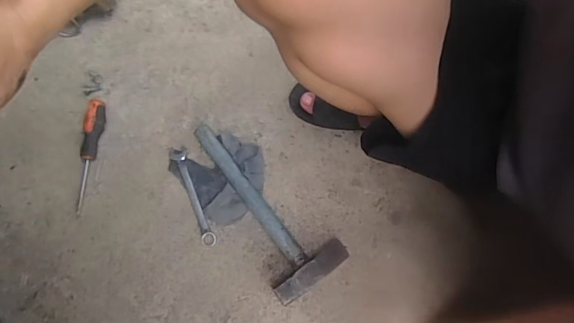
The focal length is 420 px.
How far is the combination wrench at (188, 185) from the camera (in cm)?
66.4
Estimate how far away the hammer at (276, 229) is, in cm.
64.2
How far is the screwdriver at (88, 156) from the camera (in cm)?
68.5
